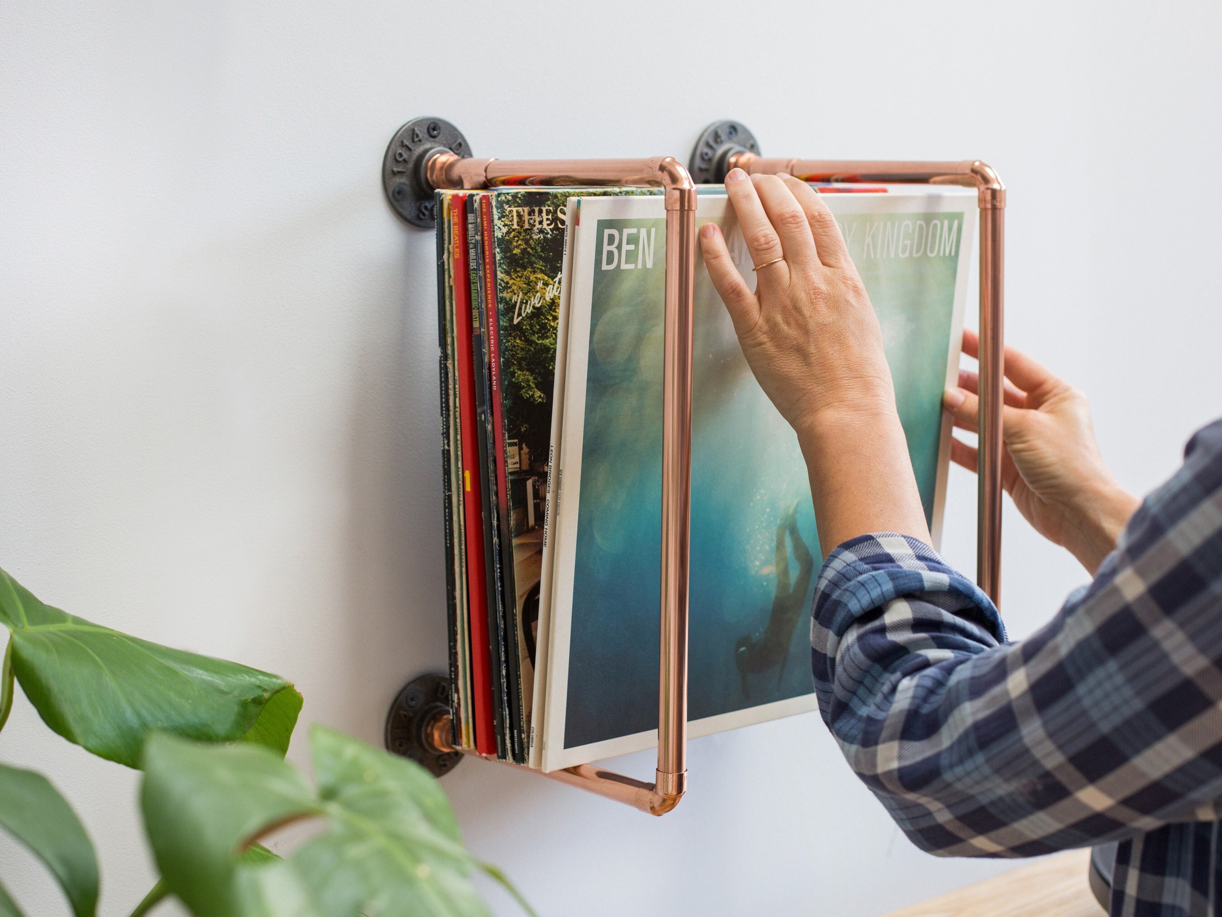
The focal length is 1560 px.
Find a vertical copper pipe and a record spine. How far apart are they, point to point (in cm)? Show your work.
Vertical copper pipe: at (677, 501), depth ~ 81.0 cm
Record spine: at (503, 487), depth ~ 83.8 cm
Gap across the image ~ 9.2 cm
Depth gap = 83.8 - 81.0 = 2.8 cm
Straight-line distance = sqrt(gap across the image**2 + depth gap**2) = sqrt(9.2**2 + 2.8**2) = 9.6 cm
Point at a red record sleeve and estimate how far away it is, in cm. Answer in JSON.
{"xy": [470, 493], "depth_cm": 84.7}
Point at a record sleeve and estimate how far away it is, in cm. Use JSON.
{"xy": [725, 470], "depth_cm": 89.9}
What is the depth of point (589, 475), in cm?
83.4
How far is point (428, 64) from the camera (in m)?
0.90
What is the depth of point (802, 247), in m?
0.82
